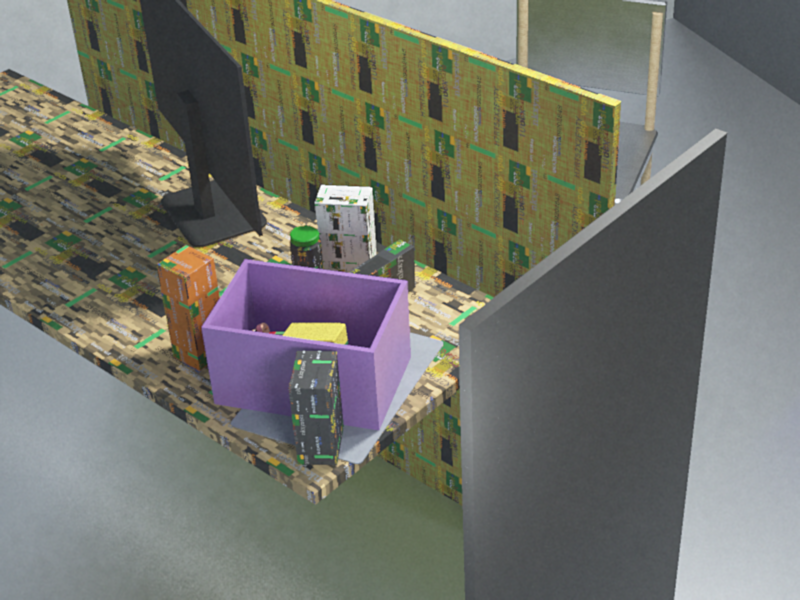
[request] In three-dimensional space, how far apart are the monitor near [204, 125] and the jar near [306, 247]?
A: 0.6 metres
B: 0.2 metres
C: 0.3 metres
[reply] C
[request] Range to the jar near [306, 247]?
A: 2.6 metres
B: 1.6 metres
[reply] A
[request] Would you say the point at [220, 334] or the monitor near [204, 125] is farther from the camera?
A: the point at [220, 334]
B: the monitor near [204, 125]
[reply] B
